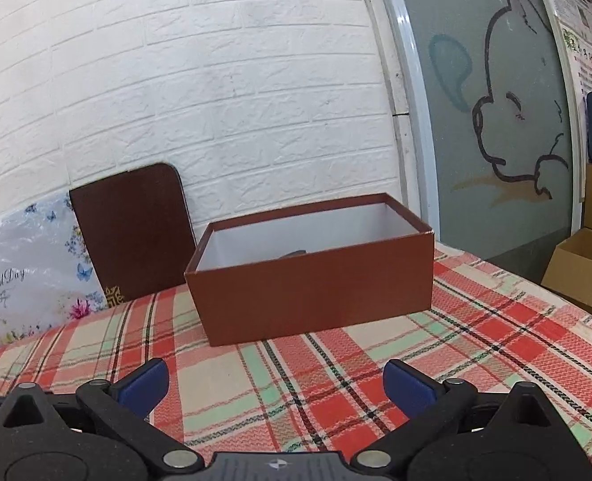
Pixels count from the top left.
camera depth of the spot at pixel (487, 343) (centimetres) = 29
farther item, the spot at pixel (159, 378) vs the spot at pixel (227, 179) = spot at pixel (227, 179)
farther from viewpoint the spot at pixel (490, 124) vs the spot at pixel (116, 142) = spot at pixel (490, 124)
